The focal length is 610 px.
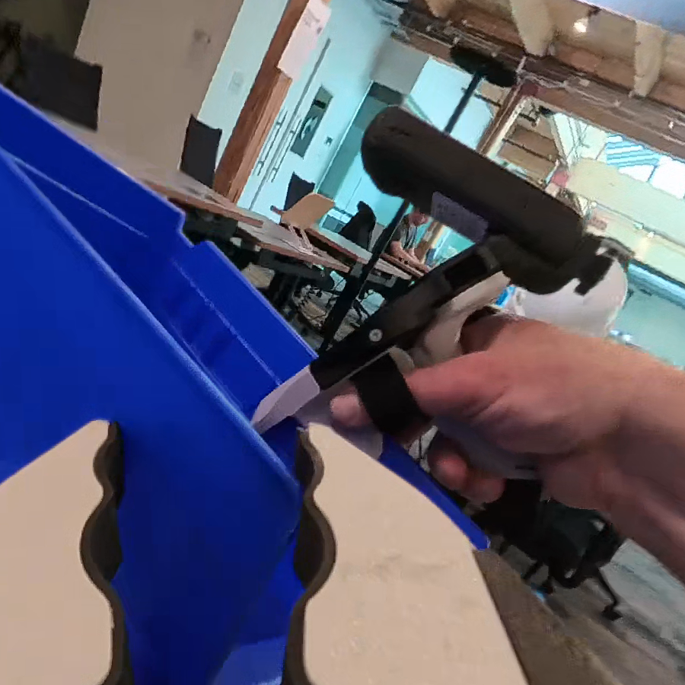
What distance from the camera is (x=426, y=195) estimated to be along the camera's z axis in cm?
34.3

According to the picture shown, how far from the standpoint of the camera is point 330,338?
14.138 feet

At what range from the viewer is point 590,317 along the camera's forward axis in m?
1.353

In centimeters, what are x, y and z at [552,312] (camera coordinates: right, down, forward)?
(36.6, -3.3, 127.3)

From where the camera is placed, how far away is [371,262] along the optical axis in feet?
13.633

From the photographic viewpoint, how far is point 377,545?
0.091m

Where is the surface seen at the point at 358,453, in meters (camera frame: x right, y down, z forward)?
(0.002, 0.021, 0.115)

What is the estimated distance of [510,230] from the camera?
322 millimetres

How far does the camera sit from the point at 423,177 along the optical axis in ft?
1.091

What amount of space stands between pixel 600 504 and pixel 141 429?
0.225 m

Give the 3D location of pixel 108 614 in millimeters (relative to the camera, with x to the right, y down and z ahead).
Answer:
(-30, 35, 70)

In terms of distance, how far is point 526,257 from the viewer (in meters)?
0.320

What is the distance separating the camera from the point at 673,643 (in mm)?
3182
